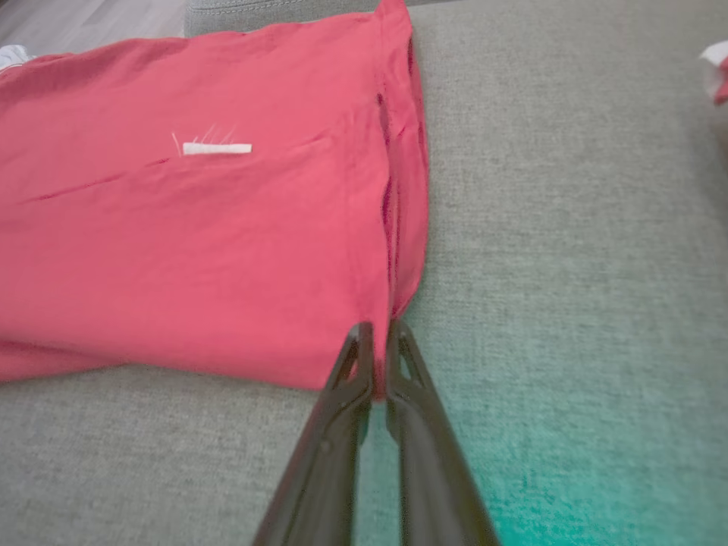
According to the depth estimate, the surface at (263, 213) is 13.9cm from the camera.
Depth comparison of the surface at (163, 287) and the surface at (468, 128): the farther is the surface at (468, 128).
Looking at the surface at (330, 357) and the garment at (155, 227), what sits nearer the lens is the surface at (330, 357).
